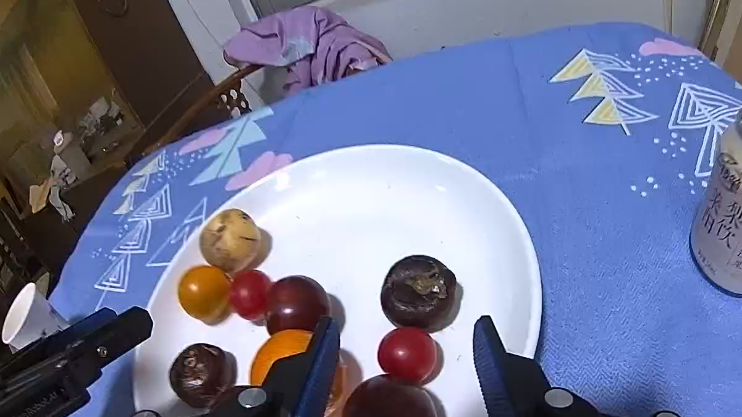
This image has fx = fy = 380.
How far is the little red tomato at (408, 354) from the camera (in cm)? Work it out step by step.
Actual span: about 2.9 cm
Edge pixels: (379, 346), (439, 364)
Span in pixels = sqrt((439 - 379)^2 + (364 - 346)^2) = 63 px
Depth = focal length * actual span / span in pixels = 380 * 2.9 / 63 = 17.5 cm
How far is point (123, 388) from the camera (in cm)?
22.8
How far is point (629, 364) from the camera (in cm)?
15.6
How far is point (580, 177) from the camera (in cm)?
24.6
